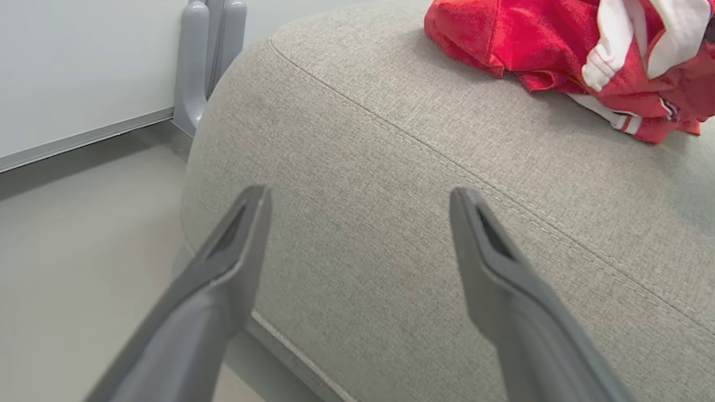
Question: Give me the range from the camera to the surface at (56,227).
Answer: The camera is 0.520 m from the surface at (56,227).

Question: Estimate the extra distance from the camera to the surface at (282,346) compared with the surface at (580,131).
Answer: The gap is 0.094 m.

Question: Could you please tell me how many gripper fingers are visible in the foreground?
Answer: There are two gripper fingers visible.

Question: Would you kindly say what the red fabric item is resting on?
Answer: The grey upholstered seat

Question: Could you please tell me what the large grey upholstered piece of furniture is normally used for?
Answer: Sitting on

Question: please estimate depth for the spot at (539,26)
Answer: Its depth is about 0.322 m.

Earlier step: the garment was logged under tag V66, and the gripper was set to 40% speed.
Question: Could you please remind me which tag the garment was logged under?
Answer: V66

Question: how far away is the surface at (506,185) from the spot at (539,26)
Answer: Best guess: 0.134 m.

